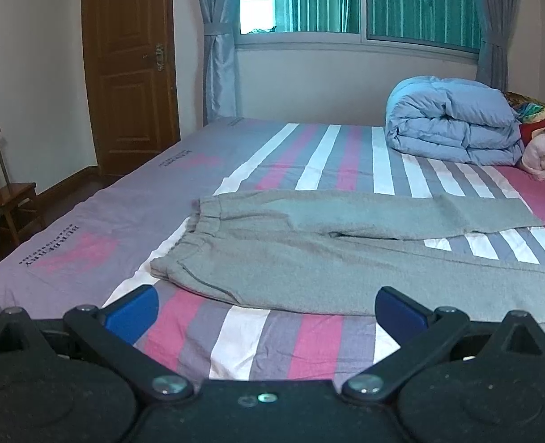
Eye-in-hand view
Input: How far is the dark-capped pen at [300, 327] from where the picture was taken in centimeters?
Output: not in this picture
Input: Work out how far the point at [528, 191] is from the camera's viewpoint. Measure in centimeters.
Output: 86.6
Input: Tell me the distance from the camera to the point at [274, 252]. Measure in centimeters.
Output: 60.2
